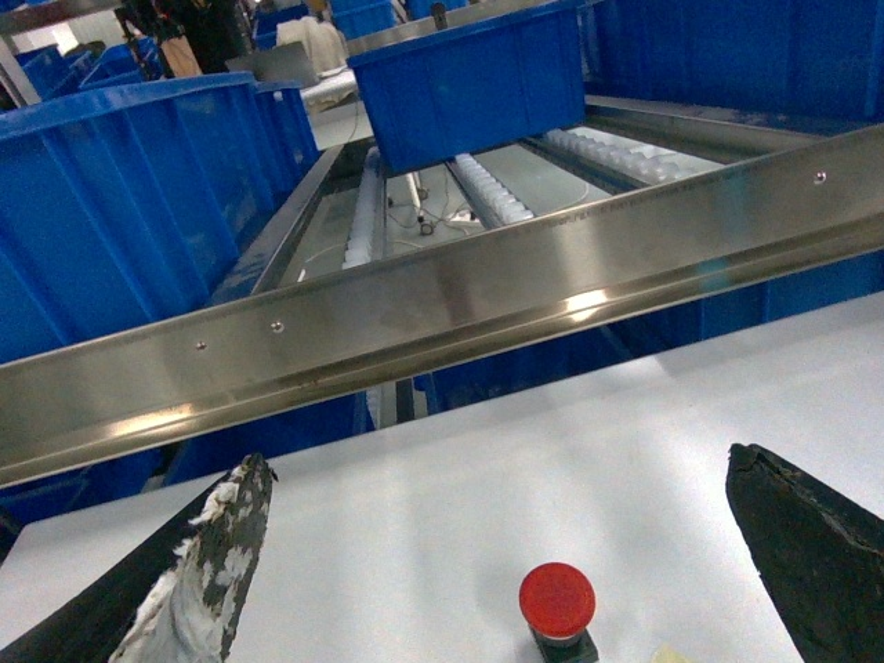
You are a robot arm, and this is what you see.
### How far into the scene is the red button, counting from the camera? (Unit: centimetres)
28

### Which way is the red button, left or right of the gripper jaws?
right

